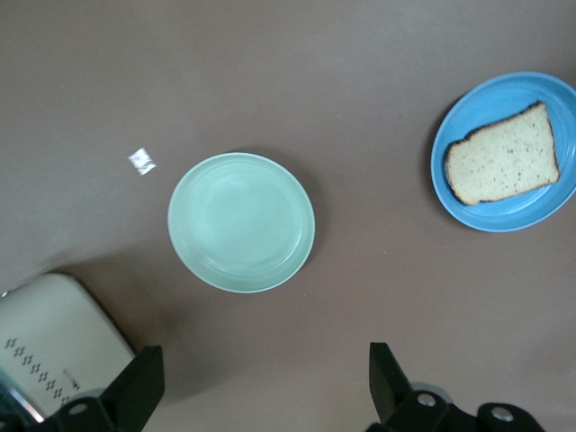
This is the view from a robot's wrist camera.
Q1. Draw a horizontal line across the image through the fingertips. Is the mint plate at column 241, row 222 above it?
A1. yes

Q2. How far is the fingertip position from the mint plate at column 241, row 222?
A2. about 336 millimetres

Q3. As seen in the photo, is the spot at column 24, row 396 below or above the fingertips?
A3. below

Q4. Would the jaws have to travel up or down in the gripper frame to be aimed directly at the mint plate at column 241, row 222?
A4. up

